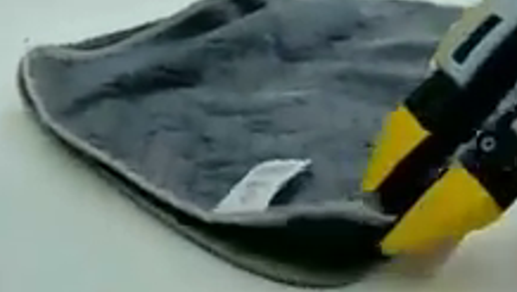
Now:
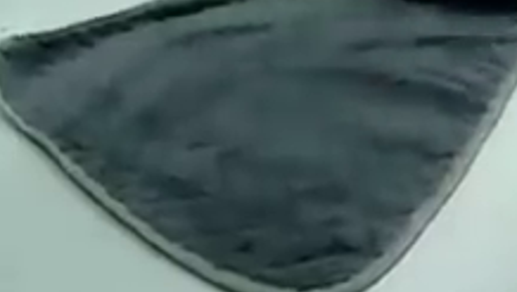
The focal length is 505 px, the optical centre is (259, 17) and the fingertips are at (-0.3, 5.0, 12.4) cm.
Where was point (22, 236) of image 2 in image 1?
[41, 240]
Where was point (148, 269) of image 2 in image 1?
[169, 271]
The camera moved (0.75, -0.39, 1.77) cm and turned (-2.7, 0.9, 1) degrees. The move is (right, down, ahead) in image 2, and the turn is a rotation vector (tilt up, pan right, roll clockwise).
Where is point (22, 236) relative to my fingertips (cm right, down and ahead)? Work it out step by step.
In image 1: (41, 240)
Lens distortion: too large to triangulate
Estimated depth ≈ 20.5 cm
Right of the camera ≈ -11.3 cm
Down from the camera ≈ 10.4 cm
Offset = (right, down, depth) − fingertips = (-11.3, 10.4, 20.5) − (-0.3, 5.0, 12.4) = (-11.0, 5.4, 8.1) cm
If I closed now, would that point be between the fingertips? no
